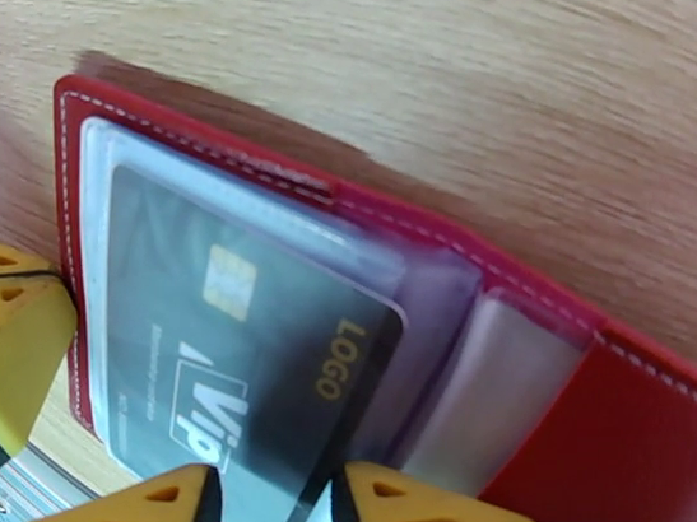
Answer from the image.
Query: Operator question: how far should I jog the arm left/right and up/down to center on the dark card @ column 238, row 340 (mm)? Answer in a sentence.
Result: The lateral and vertical move bringing the gripper in line with the dark card @ column 238, row 340 is 8 millimeters left and 27 millimeters up.
Query: right shift needed to reach the card holder @ column 660, row 456? Answer yes or no.
Result: yes
Query: Distance the end effector must still advance to come level with the dark card @ column 238, row 340 (mm)? Answer in a sentence.
Result: The approach depth from the fingertips to the dark card @ column 238, row 340 is about 11 millimeters.
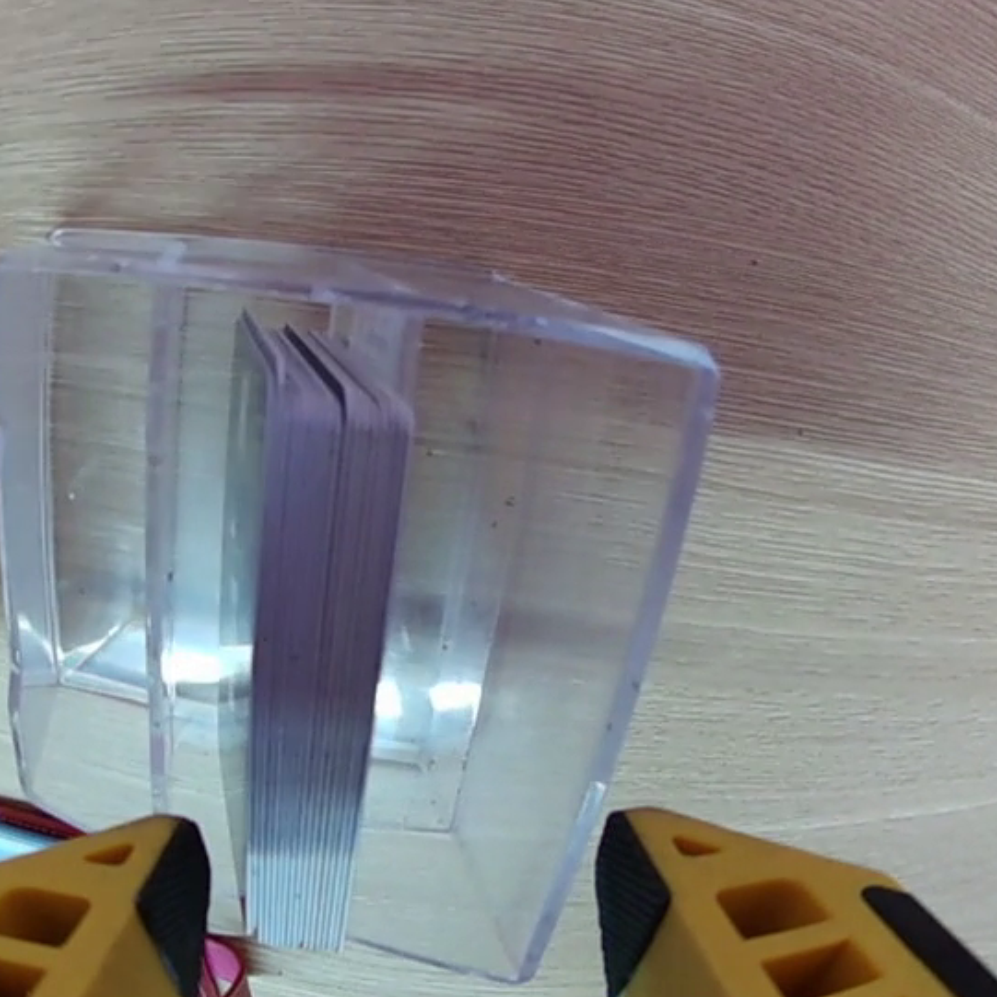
Query: Operator question: how far should I jog the arm left/right and up/down to center on the credit cards @ column 321, row 627 (mm)? Answer in a sentence.
Result: The lateral and vertical move bringing the gripper in line with the credit cards @ column 321, row 627 is 10 millimeters left and 30 millimeters up.
Query: Distance the end effector must still advance to come level with the credit cards @ column 321, row 627 (mm)? Answer in a sentence.
Result: The approach depth from the fingertips to the credit cards @ column 321, row 627 is about 10 millimeters.
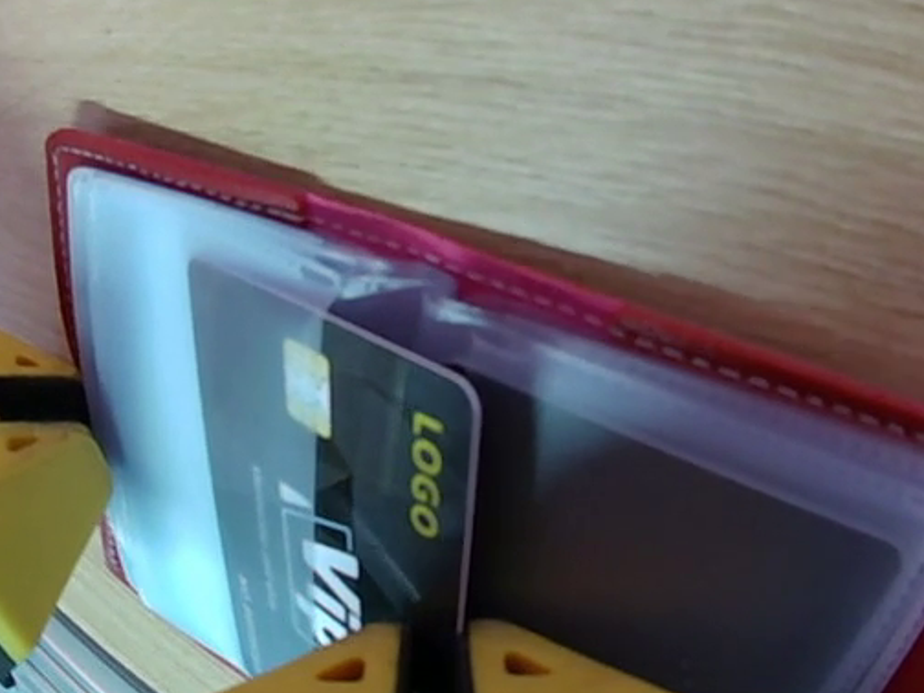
Query: Operator question: how far should I jog the arm left/right and up/down to center on the open card holder @ column 769, row 374 (mm)? Answer in a sentence.
Result: The lateral and vertical move bringing the gripper in line with the open card holder @ column 769, row 374 is 30 millimeters right and 45 millimeters up.
Query: Distance the end effector must still advance to come level with the black credit card @ column 345, row 481 (mm)? Answer in a sentence.
Result: The approach depth from the fingertips to the black credit card @ column 345, row 481 is about 15 millimeters.
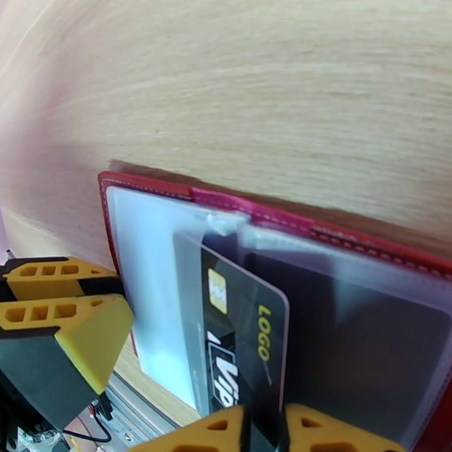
Query: Operator question: how far should I jog the arm left/right and up/down to center on the black credit card @ column 245, row 344 (mm)? Answer in a sentence.
Result: The lateral and vertical move bringing the gripper in line with the black credit card @ column 245, row 344 is 7 millimeters left and 20 millimeters up.
Query: Distance the end effector must still advance to come level with the black credit card @ column 245, row 344 (mm)? Answer in a sentence.
Result: The approach depth from the fingertips to the black credit card @ column 245, row 344 is about 11 millimeters.
